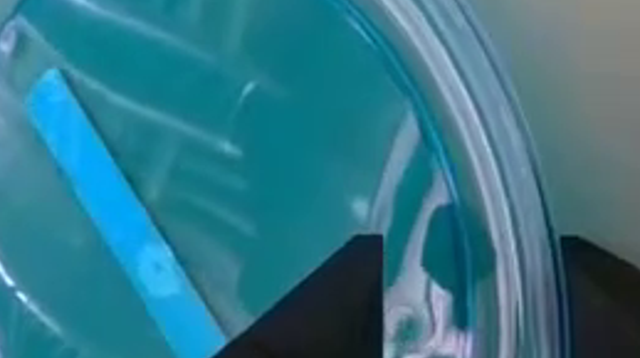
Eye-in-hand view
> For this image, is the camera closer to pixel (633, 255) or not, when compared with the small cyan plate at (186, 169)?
Yep
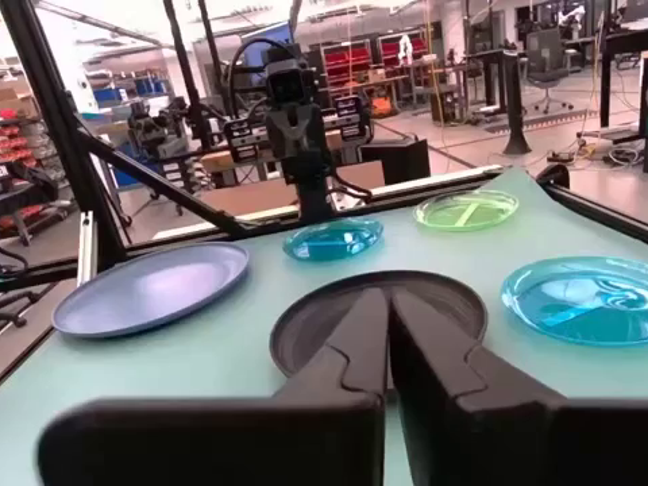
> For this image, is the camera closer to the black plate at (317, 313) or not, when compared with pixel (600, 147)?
Yep
